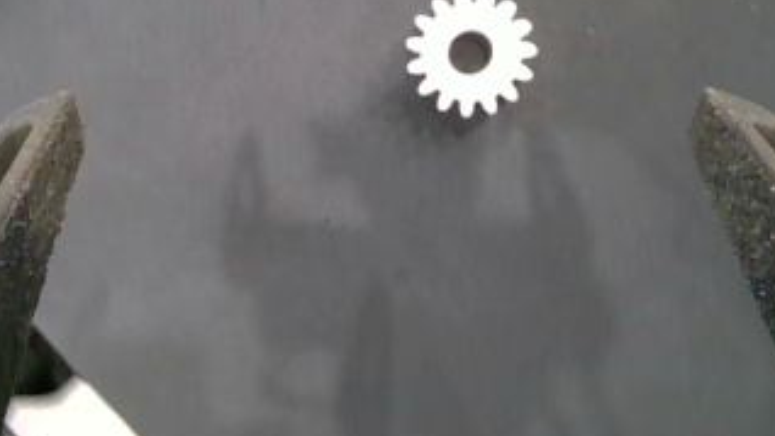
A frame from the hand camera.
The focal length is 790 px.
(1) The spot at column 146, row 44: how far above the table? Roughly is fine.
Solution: It's 0 cm up.
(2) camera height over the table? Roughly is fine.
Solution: The camera is at 29 cm.
